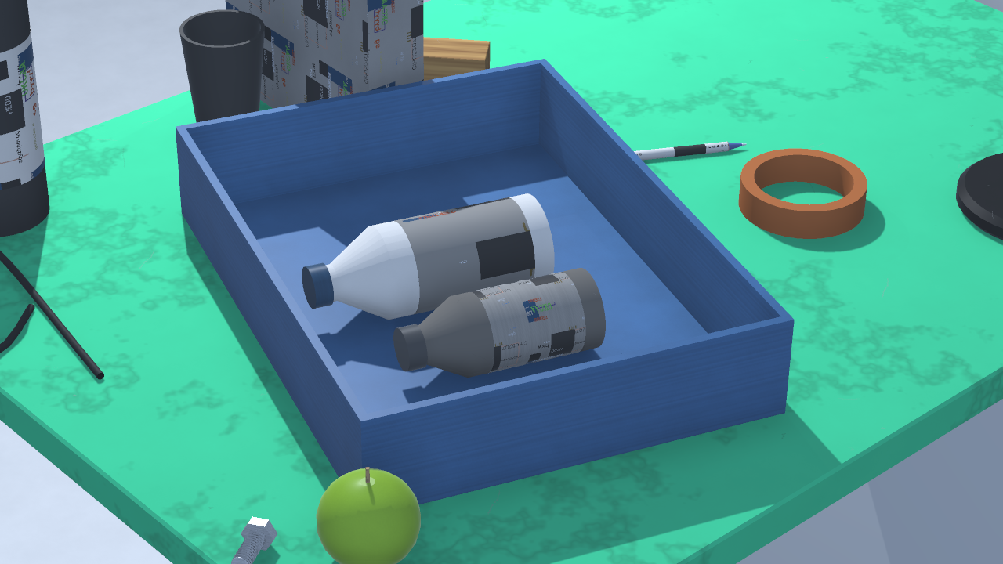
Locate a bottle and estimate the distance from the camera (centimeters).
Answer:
(436, 258), 158.3 centimeters

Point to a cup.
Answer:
(223,62)

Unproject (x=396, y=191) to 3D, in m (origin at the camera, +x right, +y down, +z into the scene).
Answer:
(-0.081, -0.070, 1.765)

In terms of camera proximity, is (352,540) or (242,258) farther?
(242,258)

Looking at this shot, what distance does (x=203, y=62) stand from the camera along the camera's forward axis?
5.807ft

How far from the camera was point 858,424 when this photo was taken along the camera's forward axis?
152.2cm

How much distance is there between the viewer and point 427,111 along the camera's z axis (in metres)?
1.774

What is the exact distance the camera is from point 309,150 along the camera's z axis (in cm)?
174.9

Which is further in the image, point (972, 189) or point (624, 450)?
point (972, 189)

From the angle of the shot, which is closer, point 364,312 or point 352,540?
point 352,540

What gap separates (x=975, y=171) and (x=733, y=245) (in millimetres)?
211

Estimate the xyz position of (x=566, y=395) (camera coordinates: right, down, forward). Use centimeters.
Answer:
(4.1, 7.2, 144.6)

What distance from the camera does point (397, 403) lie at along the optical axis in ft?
5.017

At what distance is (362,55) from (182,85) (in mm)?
2029

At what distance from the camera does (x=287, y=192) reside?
5.775ft

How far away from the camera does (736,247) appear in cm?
170.8

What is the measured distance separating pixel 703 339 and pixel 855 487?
5.79 inches

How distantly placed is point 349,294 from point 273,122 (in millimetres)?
202

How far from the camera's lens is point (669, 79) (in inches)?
76.16
